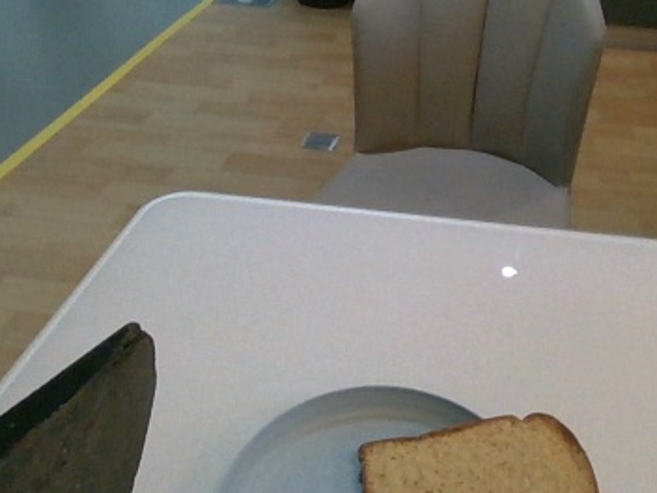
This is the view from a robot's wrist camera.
which one closer to camera, pixel x=637, y=426 or pixel x=555, y=157?
Answer: I'd say pixel x=637, y=426.
Could you estimate how far pixel x=118, y=482 is from the camera?
Answer: Its depth is about 0.094 meters.
Tell me the distance from the camera to pixel x=340, y=424.
Answer: Pixel x=340, y=424 sits about 0.548 meters away.
Distance between pixel x=637, y=426 and pixel x=217, y=411 please
Answer: About 0.313 meters.
